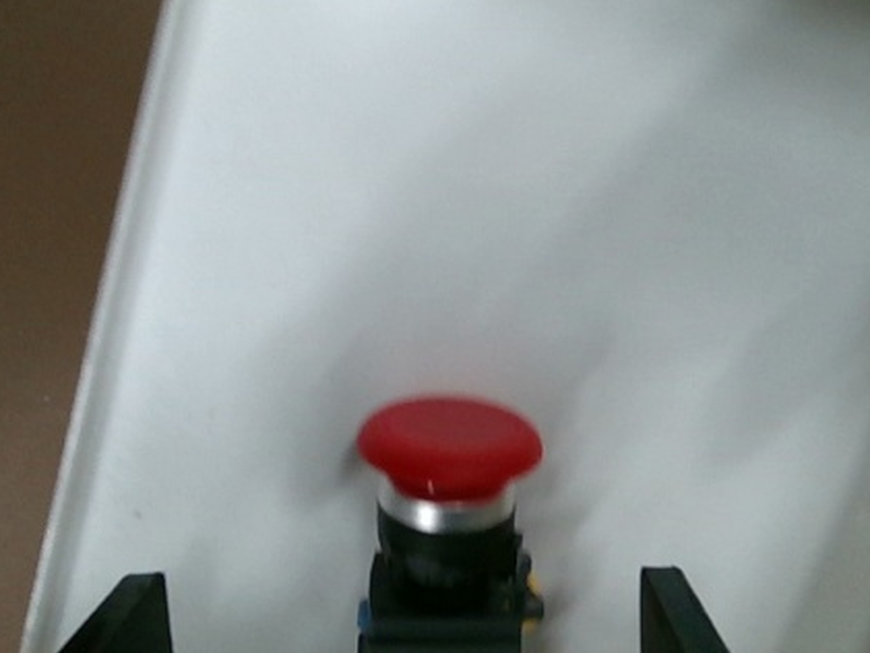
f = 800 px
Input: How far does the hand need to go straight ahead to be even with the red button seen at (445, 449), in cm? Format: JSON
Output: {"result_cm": 6.0}
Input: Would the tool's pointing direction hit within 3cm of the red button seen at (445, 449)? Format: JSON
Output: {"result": true}
